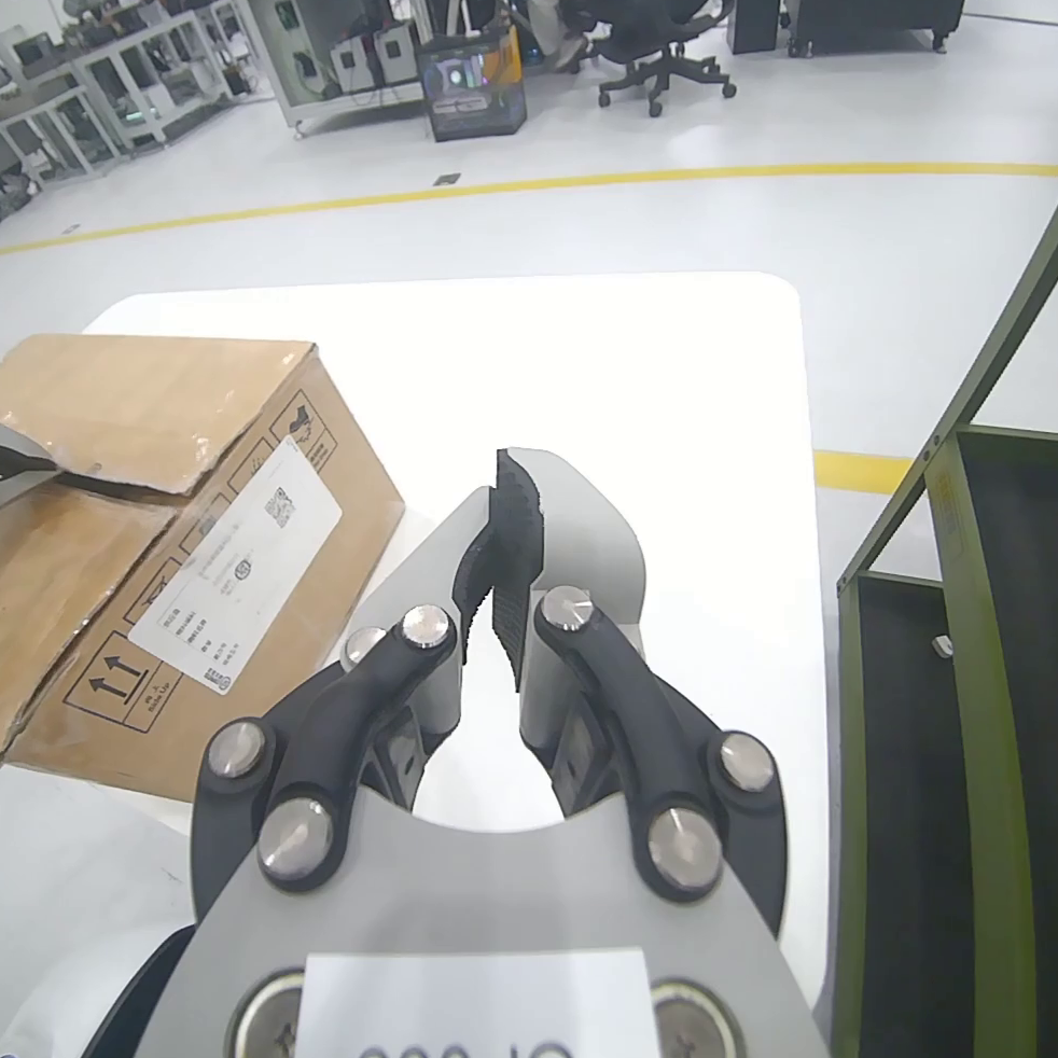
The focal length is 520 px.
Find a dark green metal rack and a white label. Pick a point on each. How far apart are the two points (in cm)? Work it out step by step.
Dark green metal rack: pixel (1004, 610), depth ≈ 43.3 cm
White label: pixel (235, 561), depth ≈ 28.0 cm
Gap in the image plane ≈ 60.8 cm
Depth gap = 43.3 - 28.0 = 15.3 cm
Total distance = √(gap in the image plane² + depth gap²) = √(60.8² + 15.3²) = 62.7 cm
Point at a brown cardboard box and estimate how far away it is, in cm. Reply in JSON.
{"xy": [78, 597], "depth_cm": 22.2}
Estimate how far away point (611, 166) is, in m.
2.072
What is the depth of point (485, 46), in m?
2.298
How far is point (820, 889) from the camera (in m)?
0.232
